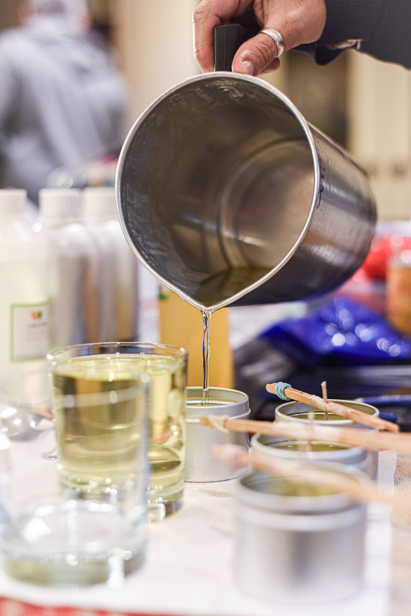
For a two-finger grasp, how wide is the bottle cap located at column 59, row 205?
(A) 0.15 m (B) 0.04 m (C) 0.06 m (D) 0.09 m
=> (B) 0.04 m
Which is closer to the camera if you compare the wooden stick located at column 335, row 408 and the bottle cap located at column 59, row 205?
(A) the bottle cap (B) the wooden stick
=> (B) the wooden stick
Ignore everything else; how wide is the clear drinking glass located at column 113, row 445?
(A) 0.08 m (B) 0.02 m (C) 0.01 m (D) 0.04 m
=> (A) 0.08 m
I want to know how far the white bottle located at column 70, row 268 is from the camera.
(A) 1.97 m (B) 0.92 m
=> (B) 0.92 m
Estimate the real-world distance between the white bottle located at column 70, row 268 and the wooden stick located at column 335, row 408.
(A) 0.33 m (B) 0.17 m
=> (A) 0.33 m
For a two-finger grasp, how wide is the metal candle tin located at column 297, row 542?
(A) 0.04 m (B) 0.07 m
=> (B) 0.07 m
